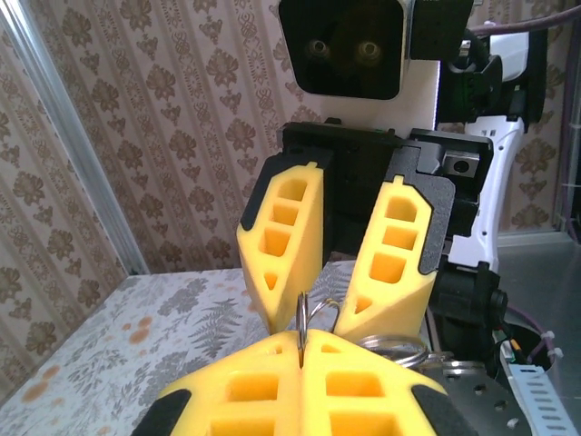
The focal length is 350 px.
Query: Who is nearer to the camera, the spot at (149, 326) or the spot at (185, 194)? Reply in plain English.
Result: In this photo, of the spot at (149, 326) and the spot at (185, 194), the one closer to the camera is the spot at (149, 326).
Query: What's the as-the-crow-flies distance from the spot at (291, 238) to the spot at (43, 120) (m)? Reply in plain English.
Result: The distance from the spot at (291, 238) to the spot at (43, 120) is 0.867 m.
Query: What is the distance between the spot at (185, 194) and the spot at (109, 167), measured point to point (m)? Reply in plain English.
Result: Taking depth into account, the spot at (185, 194) and the spot at (109, 167) are 0.200 m apart.
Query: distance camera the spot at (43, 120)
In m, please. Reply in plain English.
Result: The distance between the lens and the spot at (43, 120) is 0.764 m.
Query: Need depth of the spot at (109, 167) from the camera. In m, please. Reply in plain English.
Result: Looking through the camera, the spot at (109, 167) is about 0.854 m away.
